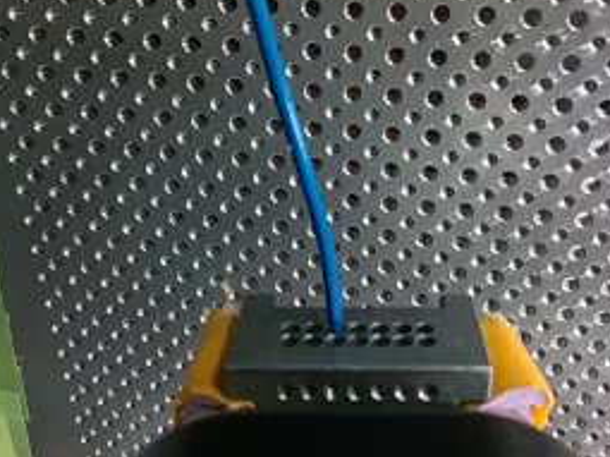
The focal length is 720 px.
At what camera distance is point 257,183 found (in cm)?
39.1

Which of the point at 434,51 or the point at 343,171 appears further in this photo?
the point at 343,171

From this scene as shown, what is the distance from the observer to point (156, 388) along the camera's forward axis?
1.598 feet

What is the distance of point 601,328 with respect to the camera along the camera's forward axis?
0.393 meters

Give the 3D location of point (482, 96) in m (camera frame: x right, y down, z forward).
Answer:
(0.086, -0.064, 0.345)

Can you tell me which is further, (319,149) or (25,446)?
(25,446)

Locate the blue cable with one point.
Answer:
(300,128)

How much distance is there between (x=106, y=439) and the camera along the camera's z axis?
522 millimetres

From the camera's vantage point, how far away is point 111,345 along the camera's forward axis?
473 mm

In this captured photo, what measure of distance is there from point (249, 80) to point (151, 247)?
0.126m

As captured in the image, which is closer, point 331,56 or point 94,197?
point 331,56

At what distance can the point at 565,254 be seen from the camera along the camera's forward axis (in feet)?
1.227

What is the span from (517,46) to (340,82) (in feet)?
0.278

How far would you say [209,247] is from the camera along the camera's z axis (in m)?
0.419

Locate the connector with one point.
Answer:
(357, 345)

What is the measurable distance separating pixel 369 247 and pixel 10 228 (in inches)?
8.43

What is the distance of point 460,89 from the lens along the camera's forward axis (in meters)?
0.341

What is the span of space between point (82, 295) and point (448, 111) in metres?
0.254

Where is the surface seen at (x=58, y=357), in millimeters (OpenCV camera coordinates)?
(-163, 86, 489)
